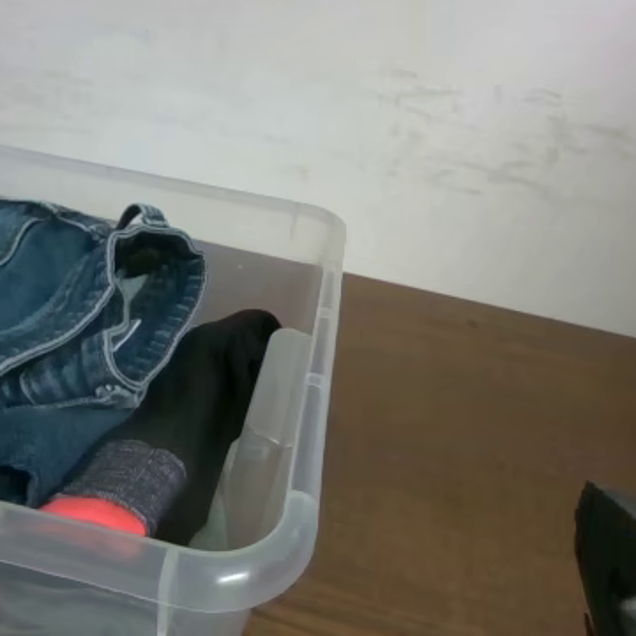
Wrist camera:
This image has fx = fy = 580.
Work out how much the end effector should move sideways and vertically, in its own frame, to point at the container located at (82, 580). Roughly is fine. left 4 centimetres, then down 4 centimetres
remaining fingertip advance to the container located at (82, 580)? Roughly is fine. around 2 centimetres
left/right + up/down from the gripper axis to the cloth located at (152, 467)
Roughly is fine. left 4 centimetres, then down 7 centimetres
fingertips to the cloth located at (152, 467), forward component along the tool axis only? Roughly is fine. around 10 centimetres
